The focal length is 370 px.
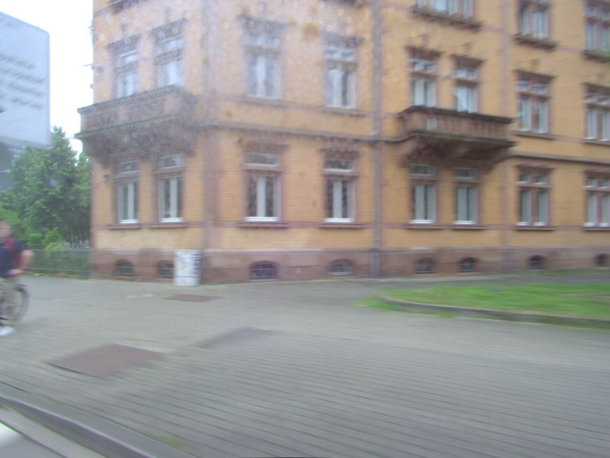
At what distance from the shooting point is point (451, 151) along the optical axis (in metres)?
13.6

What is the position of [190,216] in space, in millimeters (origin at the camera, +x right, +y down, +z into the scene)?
(-3545, -368, 11396)

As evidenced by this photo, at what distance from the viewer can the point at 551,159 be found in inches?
639

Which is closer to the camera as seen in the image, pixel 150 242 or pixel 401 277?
pixel 150 242

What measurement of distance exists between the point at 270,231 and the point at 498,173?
373 inches

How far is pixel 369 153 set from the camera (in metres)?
13.1

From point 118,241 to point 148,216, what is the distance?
63.8 inches

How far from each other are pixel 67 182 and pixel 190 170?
1206 inches

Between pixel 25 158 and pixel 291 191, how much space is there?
38083mm

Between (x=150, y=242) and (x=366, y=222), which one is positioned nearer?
(x=150, y=242)

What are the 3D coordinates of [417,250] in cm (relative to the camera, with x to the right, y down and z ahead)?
(396, 74, 1348)

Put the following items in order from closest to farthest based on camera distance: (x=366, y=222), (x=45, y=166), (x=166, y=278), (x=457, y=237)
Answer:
(x=166, y=278), (x=366, y=222), (x=457, y=237), (x=45, y=166)

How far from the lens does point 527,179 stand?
1618 cm

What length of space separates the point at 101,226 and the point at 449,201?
1266cm

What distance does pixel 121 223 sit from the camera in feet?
42.3

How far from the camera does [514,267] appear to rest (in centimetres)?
1535

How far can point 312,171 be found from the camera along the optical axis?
40.3 ft

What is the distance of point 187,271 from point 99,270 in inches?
175

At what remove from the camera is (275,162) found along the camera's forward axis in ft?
39.4

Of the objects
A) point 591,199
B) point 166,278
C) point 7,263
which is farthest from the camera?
point 591,199

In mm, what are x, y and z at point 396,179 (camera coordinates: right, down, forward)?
(3192, -1643, 13321)

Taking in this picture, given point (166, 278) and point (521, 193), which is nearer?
point (166, 278)

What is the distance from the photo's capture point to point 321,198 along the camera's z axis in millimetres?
12419
